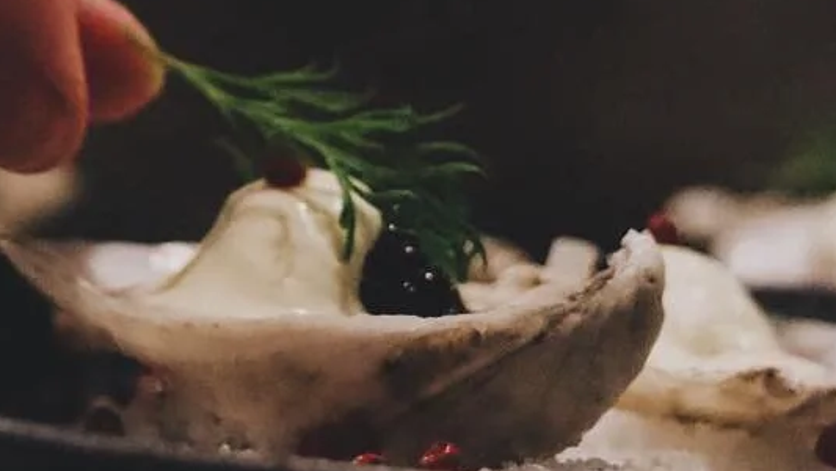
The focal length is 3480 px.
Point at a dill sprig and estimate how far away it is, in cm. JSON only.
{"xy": [352, 153], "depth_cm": 49.1}
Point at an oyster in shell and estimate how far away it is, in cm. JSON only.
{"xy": [345, 358], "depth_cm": 44.1}
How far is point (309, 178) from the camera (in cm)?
49.1
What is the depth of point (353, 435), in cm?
44.2
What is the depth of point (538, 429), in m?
0.445
